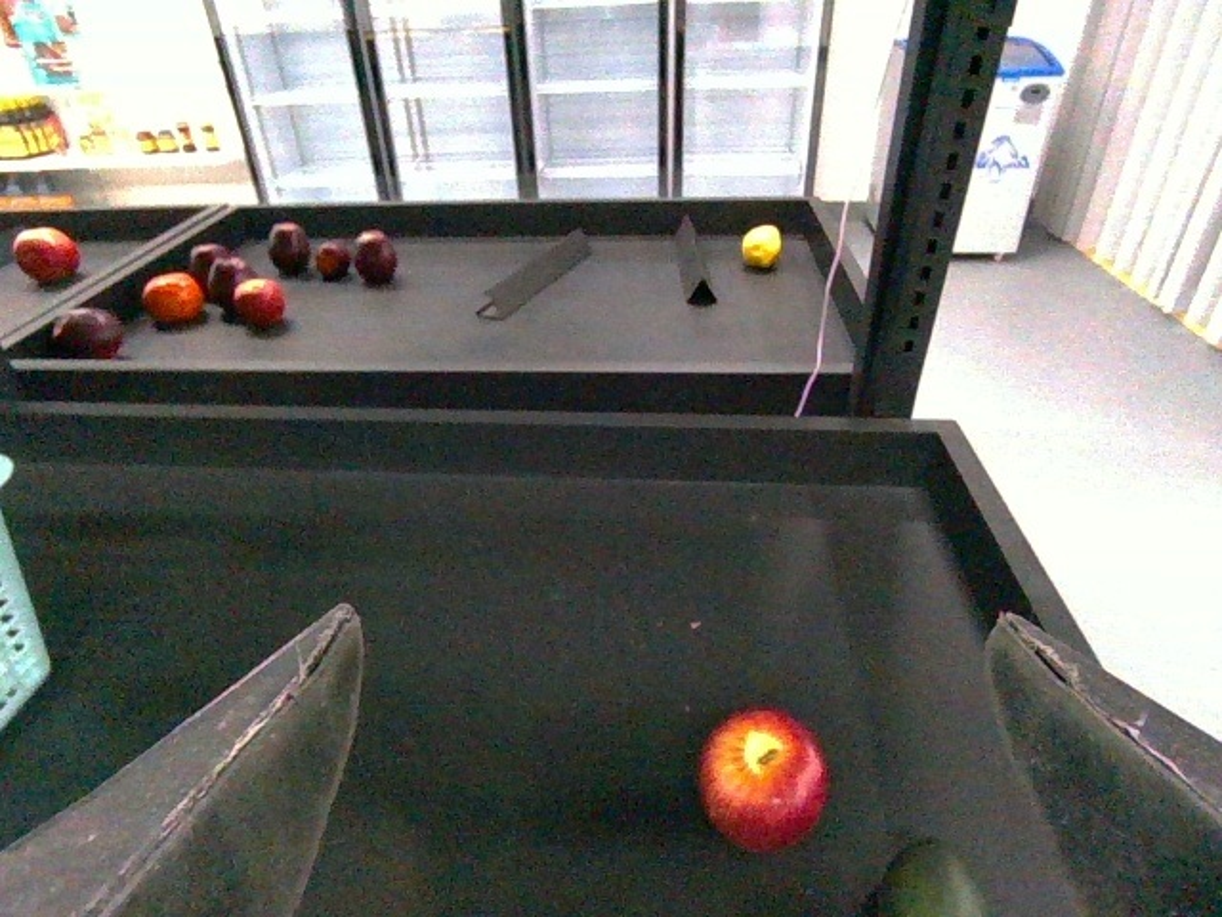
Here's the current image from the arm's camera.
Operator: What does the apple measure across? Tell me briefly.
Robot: 78 mm or so.
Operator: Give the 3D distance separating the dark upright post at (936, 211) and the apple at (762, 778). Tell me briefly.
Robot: Looks like 506 mm.
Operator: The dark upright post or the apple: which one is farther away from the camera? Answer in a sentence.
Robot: The dark upright post is deeper.
